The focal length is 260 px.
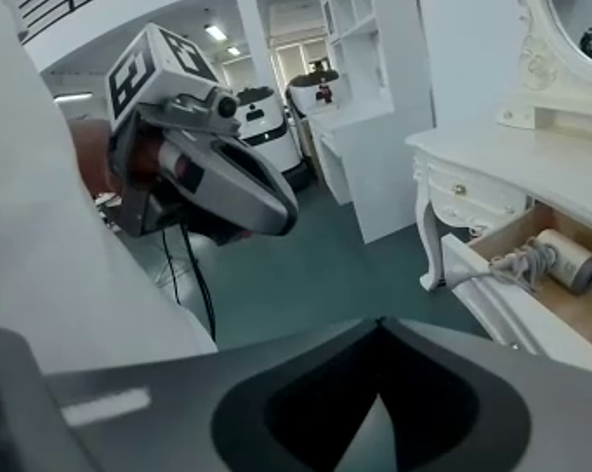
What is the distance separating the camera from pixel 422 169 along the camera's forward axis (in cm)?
78.4

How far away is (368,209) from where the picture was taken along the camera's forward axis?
1531 mm

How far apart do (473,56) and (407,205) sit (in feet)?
3.174

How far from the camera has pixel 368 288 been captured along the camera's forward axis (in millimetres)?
1348

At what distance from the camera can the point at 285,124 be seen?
245.8cm

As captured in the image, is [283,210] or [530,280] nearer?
[283,210]

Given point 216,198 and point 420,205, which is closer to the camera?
point 216,198

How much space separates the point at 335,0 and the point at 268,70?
5.122 feet

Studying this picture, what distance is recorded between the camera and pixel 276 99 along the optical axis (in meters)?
2.366

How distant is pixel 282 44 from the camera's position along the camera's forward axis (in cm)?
390.9

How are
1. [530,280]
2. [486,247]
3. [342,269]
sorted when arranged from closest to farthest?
[530,280] < [486,247] < [342,269]

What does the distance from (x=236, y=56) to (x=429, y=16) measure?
4.027 m

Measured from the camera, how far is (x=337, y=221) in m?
2.004

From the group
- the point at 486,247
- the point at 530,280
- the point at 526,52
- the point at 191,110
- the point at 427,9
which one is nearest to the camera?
the point at 191,110

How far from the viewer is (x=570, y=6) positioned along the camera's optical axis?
29.1 centimetres

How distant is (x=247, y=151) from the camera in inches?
8.08

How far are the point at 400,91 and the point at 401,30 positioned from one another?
0.329m

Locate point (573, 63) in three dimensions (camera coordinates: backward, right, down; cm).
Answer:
(-34.5, 71.6, -46.4)

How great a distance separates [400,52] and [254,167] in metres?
1.366

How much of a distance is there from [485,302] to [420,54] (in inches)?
54.20

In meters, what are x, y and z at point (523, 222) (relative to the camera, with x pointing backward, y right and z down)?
(-0.391, 0.444, -0.013)

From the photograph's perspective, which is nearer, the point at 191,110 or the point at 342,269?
the point at 191,110

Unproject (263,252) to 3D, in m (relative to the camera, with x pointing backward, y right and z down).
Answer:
(-2.022, -0.244, 0.122)
